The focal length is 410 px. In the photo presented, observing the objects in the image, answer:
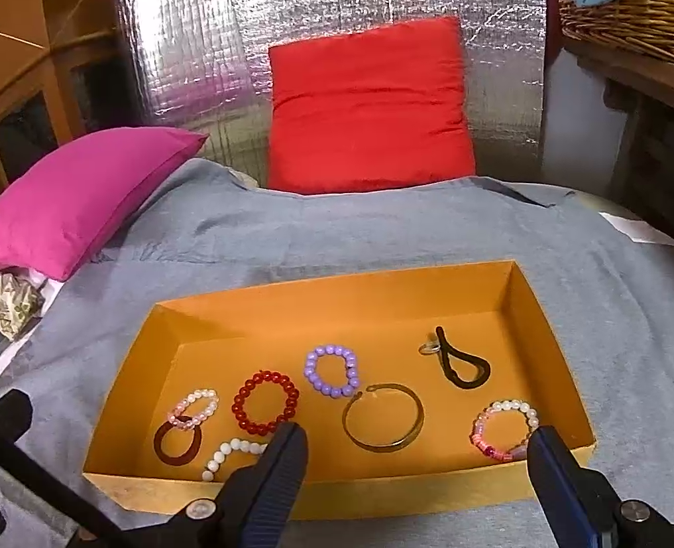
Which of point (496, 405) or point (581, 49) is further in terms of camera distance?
point (581, 49)

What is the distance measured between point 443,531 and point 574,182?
3.201 feet

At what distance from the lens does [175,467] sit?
29.7 cm

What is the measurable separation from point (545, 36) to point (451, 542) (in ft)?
3.00

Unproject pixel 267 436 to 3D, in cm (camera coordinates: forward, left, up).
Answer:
(30.6, 6.0, -12.8)

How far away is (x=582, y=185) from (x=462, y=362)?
2.782ft

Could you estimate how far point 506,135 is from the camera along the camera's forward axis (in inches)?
33.88

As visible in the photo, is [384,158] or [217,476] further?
[384,158]

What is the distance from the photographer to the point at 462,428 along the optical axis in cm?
27.9

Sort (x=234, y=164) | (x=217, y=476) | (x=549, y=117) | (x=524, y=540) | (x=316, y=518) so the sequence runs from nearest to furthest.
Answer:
(x=524, y=540) → (x=316, y=518) → (x=217, y=476) → (x=549, y=117) → (x=234, y=164)

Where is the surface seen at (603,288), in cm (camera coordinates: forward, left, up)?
(36.6, -28.0, -1.0)

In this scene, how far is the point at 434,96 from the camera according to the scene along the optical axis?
721 mm

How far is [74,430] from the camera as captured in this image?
0.35 meters

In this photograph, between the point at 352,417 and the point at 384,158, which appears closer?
the point at 352,417

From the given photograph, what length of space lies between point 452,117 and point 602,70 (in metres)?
0.32

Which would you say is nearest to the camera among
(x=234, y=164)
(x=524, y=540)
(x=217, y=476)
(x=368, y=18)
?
(x=524, y=540)

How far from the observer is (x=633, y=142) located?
2.482 feet

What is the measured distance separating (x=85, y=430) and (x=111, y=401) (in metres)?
0.10

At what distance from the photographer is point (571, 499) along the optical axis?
0.207 feet

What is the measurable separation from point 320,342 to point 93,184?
437 millimetres

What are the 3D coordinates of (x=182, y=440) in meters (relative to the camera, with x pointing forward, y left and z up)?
(0.318, 0.141, -0.139)

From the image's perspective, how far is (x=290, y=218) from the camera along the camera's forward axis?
0.62 meters

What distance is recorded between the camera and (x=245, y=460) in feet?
0.96
